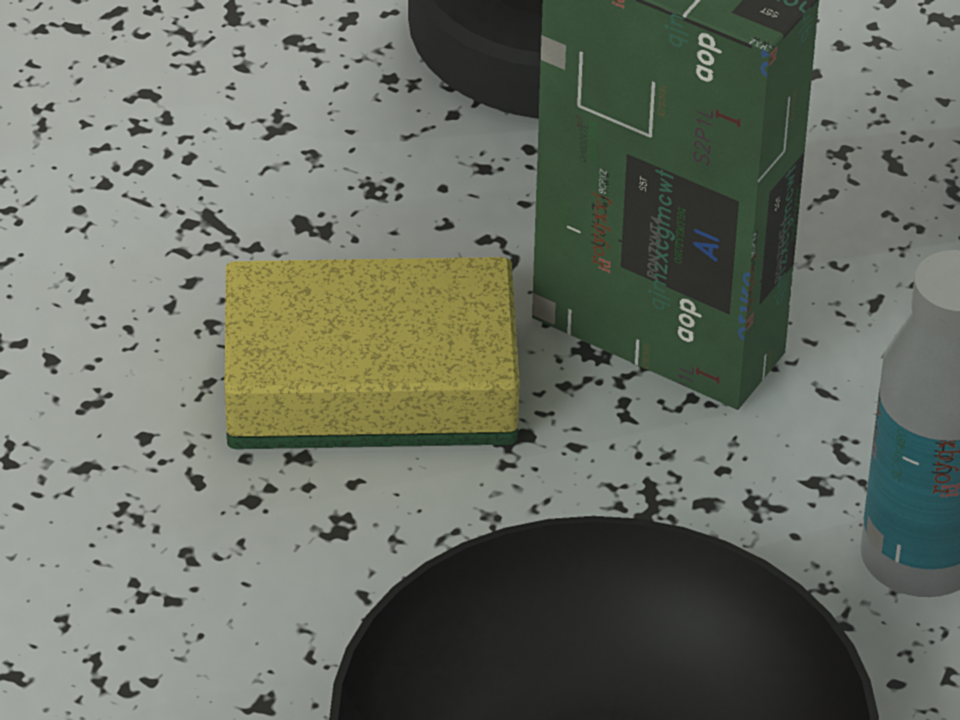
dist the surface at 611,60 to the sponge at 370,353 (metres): 0.15
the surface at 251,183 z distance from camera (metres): 1.63
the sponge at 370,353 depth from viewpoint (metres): 1.51
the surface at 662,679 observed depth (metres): 1.44
